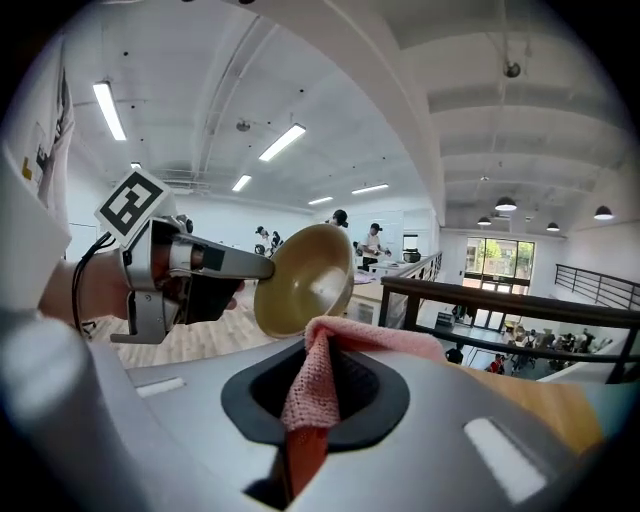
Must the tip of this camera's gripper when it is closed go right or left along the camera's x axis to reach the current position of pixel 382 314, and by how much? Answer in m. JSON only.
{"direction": "right", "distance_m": 0.384}

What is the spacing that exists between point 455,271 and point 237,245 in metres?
9.575

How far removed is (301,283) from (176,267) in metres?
0.134

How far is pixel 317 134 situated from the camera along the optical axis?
3150 millimetres

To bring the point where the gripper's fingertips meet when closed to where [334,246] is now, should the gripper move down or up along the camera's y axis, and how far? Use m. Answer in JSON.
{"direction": "up", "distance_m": 0.070}

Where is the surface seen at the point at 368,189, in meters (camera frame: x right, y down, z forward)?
(1.667, -2.367, 4.588)

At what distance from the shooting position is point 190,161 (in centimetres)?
325.9

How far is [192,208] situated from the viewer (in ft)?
14.691

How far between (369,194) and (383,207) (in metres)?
0.845

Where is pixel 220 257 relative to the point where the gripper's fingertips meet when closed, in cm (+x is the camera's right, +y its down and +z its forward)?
(-8.2, -5.7, 1.9)

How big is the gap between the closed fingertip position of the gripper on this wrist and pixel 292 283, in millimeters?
85

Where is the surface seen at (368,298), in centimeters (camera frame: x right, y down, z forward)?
(42.0, 30.9, 120.6)

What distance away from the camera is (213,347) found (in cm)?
168.7

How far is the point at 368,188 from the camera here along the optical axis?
4550 mm

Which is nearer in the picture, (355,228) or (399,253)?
(399,253)

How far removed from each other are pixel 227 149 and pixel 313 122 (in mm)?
2549

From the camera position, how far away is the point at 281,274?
0.591ft

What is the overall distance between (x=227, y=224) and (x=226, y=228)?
0.162 meters

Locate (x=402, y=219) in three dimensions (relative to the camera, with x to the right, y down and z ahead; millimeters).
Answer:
(3172, -1569, 5155)

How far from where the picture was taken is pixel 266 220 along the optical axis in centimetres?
625.7

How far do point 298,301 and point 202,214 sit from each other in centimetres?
648.4

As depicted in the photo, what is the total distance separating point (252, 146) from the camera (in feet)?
11.283

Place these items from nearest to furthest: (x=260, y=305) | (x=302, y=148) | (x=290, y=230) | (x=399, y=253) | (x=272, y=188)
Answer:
(x=260, y=305) < (x=302, y=148) < (x=399, y=253) < (x=272, y=188) < (x=290, y=230)

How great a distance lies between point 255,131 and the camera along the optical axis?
9.360 feet

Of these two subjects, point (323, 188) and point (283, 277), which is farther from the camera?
point (323, 188)

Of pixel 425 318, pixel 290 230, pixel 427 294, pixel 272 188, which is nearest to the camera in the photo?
pixel 427 294

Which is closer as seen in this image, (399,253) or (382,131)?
(382,131)
